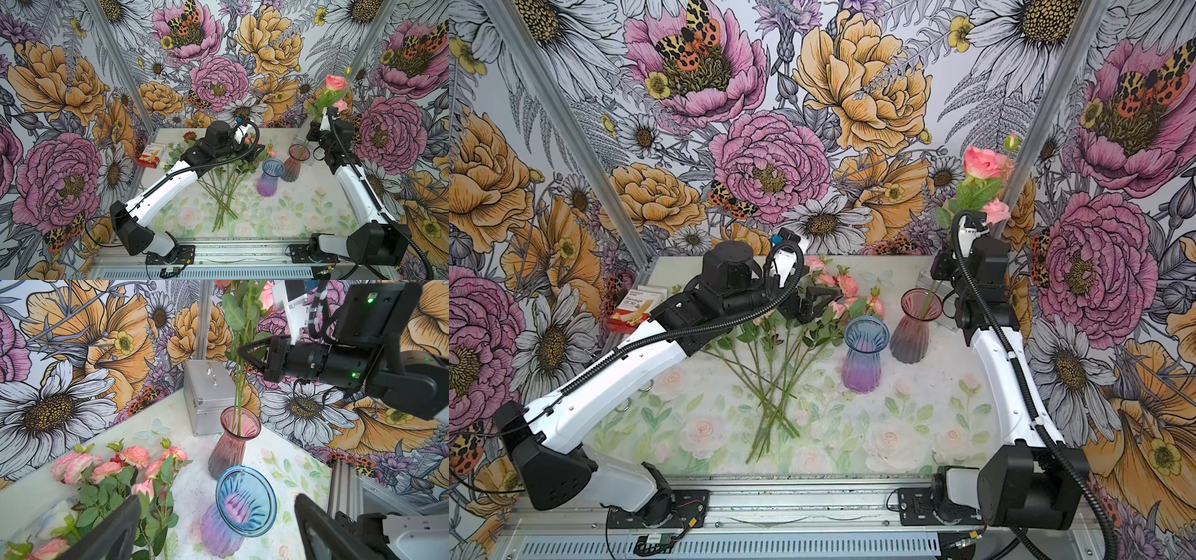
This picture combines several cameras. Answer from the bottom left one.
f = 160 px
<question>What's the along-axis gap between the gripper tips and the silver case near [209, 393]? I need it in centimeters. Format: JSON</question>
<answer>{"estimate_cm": 42.8}</answer>
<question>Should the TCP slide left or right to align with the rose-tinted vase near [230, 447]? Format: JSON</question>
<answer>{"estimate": "right"}</answer>
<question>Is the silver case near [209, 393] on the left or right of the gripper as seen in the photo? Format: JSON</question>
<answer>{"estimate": "left"}</answer>
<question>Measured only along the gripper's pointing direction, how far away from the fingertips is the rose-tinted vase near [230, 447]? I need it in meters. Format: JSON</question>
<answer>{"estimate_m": 0.261}</answer>
